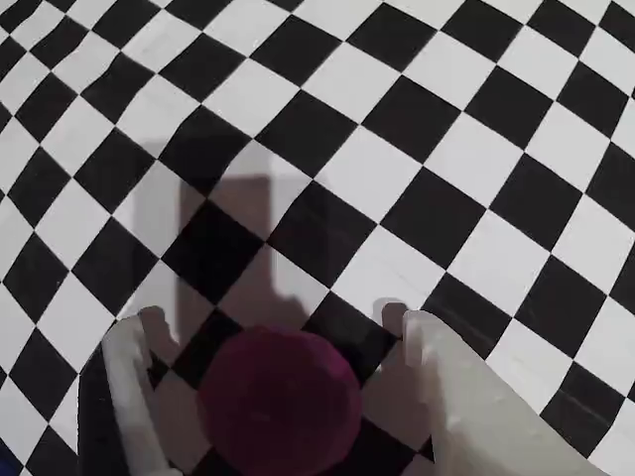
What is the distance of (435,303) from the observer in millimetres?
128

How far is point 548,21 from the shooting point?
15.2 centimetres

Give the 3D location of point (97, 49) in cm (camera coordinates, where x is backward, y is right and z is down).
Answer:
(-15.1, -8.6, -6.1)

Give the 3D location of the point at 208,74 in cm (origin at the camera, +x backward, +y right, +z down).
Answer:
(-14.7, -4.3, -4.6)

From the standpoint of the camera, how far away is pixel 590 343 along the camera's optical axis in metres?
0.125

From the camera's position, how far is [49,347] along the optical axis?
12.5 cm

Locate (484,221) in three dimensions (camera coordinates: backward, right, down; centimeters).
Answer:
(-13.4, 3.2, -0.3)

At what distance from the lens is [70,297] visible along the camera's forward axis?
0.424 feet

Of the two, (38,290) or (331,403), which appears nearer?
(331,403)

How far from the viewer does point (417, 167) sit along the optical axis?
138 mm

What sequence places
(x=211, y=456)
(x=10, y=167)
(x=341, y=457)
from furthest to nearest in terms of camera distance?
(x=10, y=167), (x=211, y=456), (x=341, y=457)

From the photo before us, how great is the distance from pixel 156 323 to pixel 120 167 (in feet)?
0.151

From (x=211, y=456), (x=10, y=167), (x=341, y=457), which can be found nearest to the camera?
(x=341, y=457)

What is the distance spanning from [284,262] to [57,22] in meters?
0.129

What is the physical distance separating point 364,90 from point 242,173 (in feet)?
0.130

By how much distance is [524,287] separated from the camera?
0.129 meters

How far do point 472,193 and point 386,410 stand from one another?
0.058 metres

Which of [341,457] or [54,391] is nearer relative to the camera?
[341,457]

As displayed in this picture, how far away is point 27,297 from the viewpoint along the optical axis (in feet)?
0.423

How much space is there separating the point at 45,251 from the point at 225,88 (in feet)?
0.234

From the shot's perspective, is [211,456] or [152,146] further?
[152,146]

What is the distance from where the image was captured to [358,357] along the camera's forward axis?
125 mm

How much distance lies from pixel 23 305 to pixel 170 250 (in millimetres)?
52
